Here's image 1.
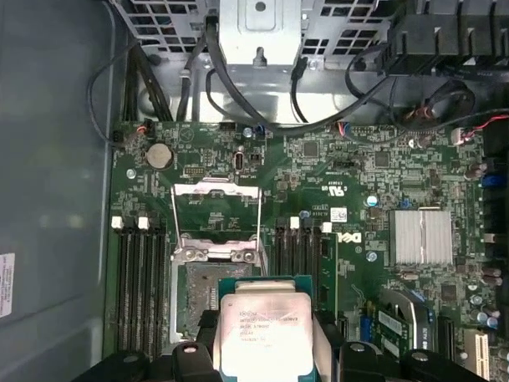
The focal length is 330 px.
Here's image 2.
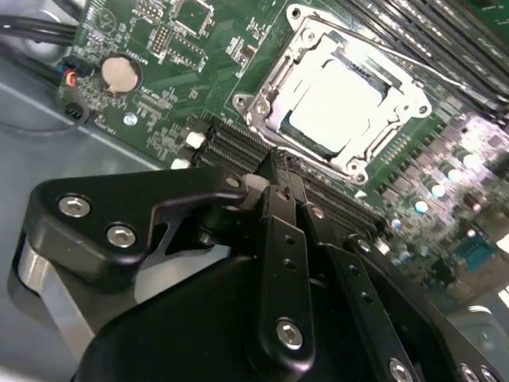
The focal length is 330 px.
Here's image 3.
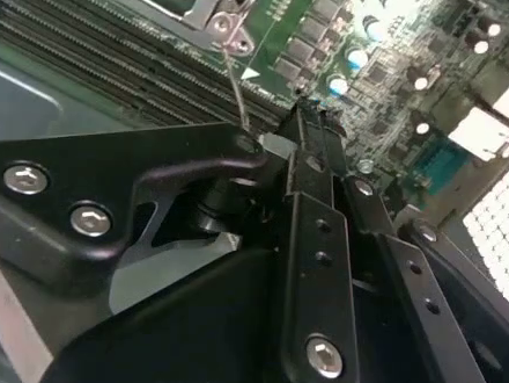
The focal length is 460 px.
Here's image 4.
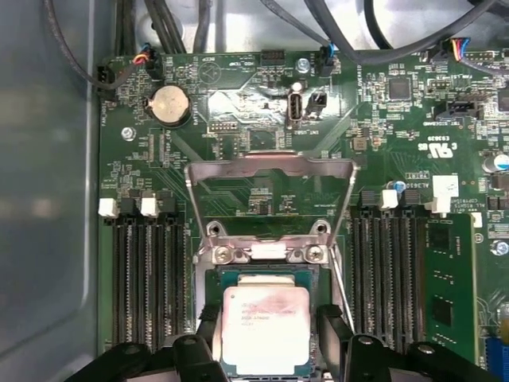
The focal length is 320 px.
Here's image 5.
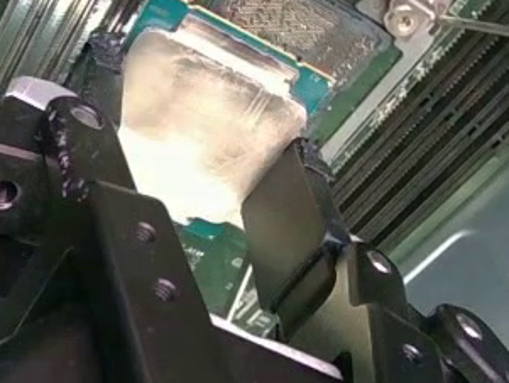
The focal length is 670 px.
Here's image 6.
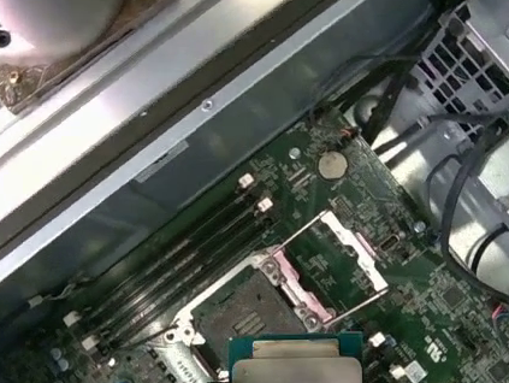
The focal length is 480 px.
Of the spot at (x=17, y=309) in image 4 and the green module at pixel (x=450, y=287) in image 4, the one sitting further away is the green module at pixel (x=450, y=287) in image 4.
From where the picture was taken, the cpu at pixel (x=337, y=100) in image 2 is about 18.7 centimeters away.
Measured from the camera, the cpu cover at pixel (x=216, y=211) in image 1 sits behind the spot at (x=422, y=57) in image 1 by 6.1 centimeters.
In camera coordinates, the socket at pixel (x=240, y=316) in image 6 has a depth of 31.9 centimeters.
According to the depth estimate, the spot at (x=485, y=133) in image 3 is 18.3 centimeters from the camera.
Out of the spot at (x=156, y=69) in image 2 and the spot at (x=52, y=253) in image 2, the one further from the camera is the spot at (x=156, y=69) in image 2.
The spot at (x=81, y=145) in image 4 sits 15.8 centimeters from the camera.
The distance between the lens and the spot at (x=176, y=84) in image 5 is 13.8 centimeters.
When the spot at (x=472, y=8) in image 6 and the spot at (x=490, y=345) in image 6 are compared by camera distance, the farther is the spot at (x=490, y=345) in image 6.
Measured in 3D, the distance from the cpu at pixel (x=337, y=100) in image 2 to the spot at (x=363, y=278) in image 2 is 12.3 centimeters.
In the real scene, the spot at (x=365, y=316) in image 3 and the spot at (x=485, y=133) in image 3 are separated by 13.2 centimeters, point to point.
